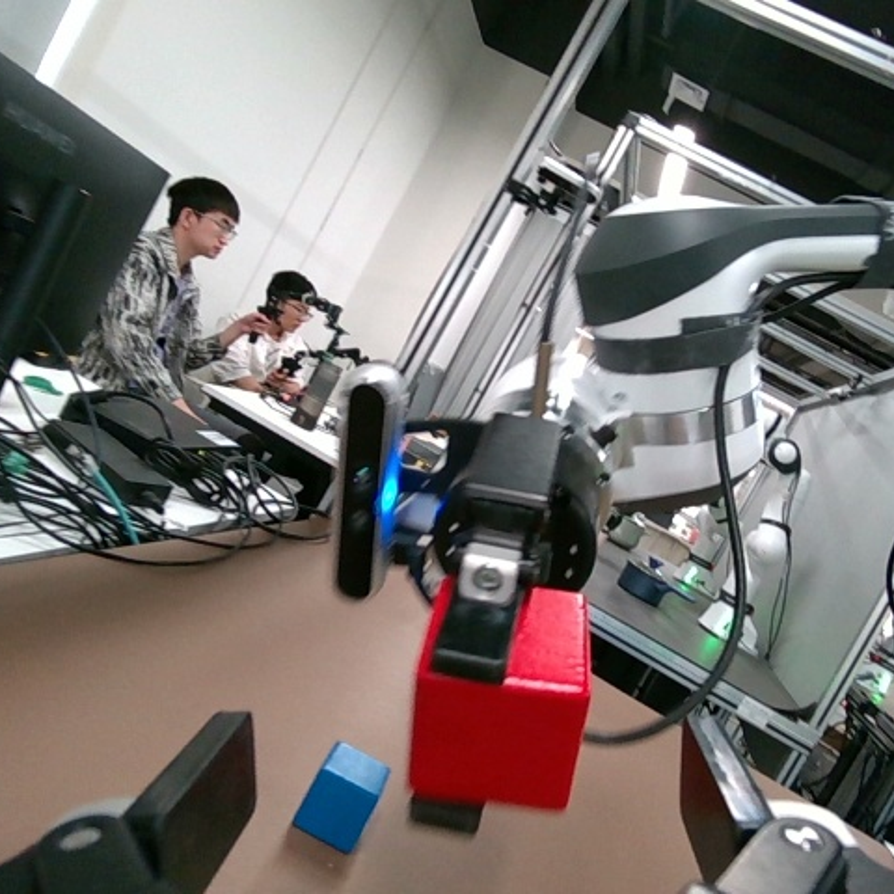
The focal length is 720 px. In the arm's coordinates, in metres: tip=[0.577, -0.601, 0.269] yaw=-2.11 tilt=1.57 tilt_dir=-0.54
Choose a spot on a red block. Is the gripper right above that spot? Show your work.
Red block: pixel (505, 699)
Spot straight below the gripper: below the image
Offset right in the image ≈ 0.017 m
Offset up in the image ≈ 0.067 m
Image right, in the arm's axes = (cos(yaw), sin(yaw)) = (cos(-2.11), sin(-2.11)) = (-0.513, -0.858)
Image up, in the arm's axes = (-sin(yaw), cos(yaw)) = (0.858, -0.513)
Move = offset right × image right + offset up × image up = 0.017 × (-0.513, -0.858) + 0.067 × (0.858, -0.513) = (0.049, -0.049) m
Goal = tip + move = (0.577, -0.601) + (0.049, -0.049) = (0.626, -0.650) m
Length of the move = √(0.049² + (-0.049)²) = 0.069 m
Lined up (within 0.02 m)? 0.069 ≥ 0.02, so no
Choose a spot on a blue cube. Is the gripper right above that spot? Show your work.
Blue cube: pixel (343, 798)
Spot straight below the gripper: below the image
Offset right in the image ≈ 0.001 m
Offset up in the image ≈ 0.336 m
Image right, in the arm's axes = (cos(yaw), sin(yaw)) = (cos(-2.11), sin(-2.11)) = (-0.513, -0.858)
Image up, in the arm's axes = (-sin(yaw), cos(yaw)) = (0.858, -0.513)
Move = offset right × image right + offset up × image up = 0.001 × (-0.513, -0.858) + 0.336 × (0.858, -0.513) = (0.288, -0.173) m
Goal = tip + move = (0.577, -0.601) + (0.288, -0.173) = (0.865, -0.774) m
Length of the move = √(0.288² + (-0.173)²) = 0.336 m
Lined up (within 0.02 m)? 0.336 ≥ 0.02, so no
